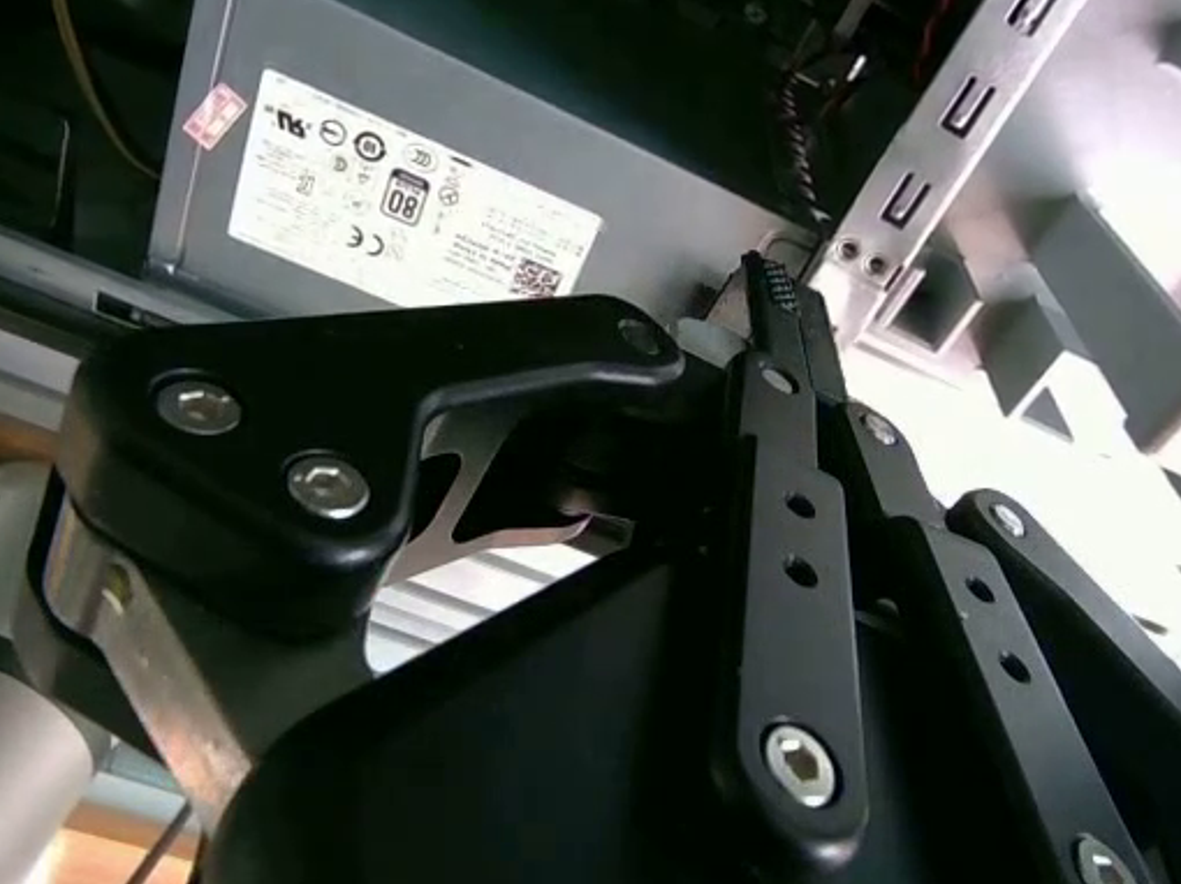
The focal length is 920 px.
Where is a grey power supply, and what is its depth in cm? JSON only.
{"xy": [422, 119], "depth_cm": 19.6}
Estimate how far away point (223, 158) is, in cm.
20.1
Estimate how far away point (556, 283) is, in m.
0.22
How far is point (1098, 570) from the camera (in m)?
0.47
